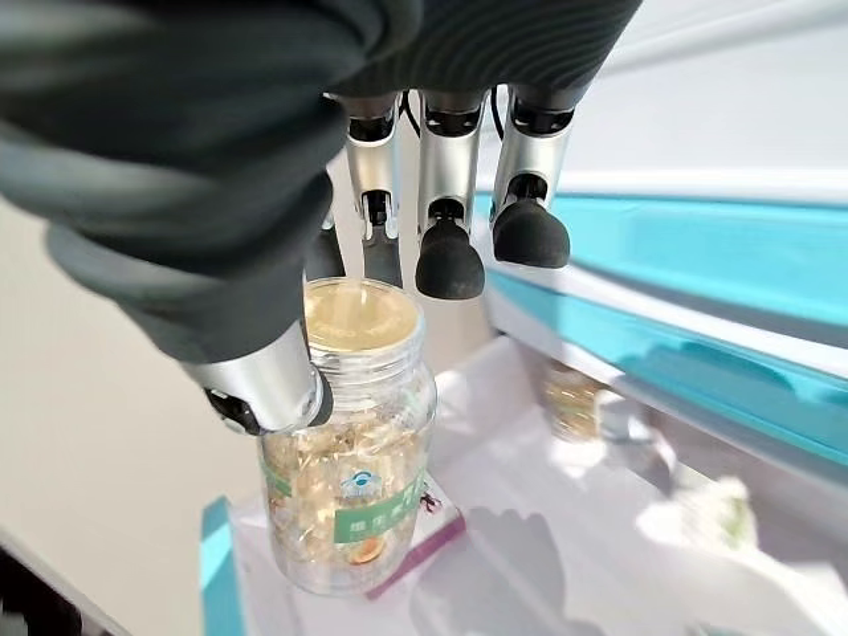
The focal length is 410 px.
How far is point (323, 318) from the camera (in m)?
0.103
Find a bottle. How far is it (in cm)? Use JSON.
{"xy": [342, 477], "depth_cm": 10.6}
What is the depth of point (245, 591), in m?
0.285
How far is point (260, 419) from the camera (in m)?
0.067
